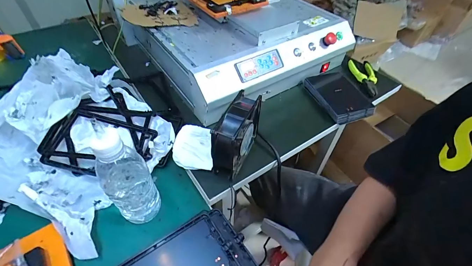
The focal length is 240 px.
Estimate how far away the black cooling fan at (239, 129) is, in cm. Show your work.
Edges: (248, 98), (215, 172)
Physical span parallel to the image plane ≈ 14.7 cm
Apparent span = √((248 - 215)² + (172 - 98)²) = 81 px
Depth = focal length × physical span / apparent span = 240 × 14.7 / 81 = 43.6 cm
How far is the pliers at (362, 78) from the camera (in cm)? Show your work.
Edges: (349, 59), (376, 95)
Physical span parallel to the image plane ≈ 11.9 cm
Apparent span = √((376 - 349)² + (95 - 59)²) = 45 px
Depth = focal length × physical span / apparent span = 240 × 11.9 / 45 = 63.5 cm
